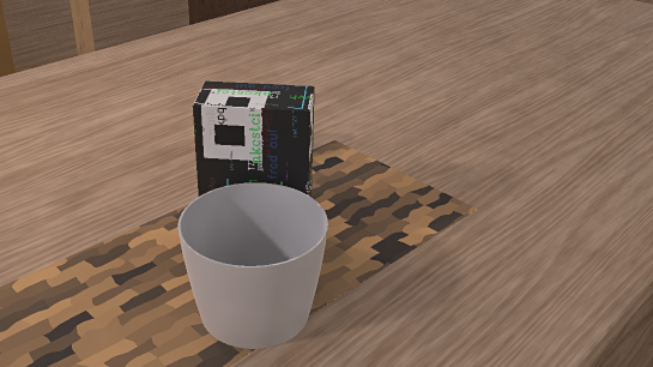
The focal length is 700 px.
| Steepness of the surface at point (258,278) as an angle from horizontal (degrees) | 85 |
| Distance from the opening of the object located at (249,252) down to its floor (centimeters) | 10 |
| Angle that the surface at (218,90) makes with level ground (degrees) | 0 |
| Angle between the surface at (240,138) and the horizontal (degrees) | 90 |
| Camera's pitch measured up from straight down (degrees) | 59 |
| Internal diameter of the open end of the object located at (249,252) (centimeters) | 13 |
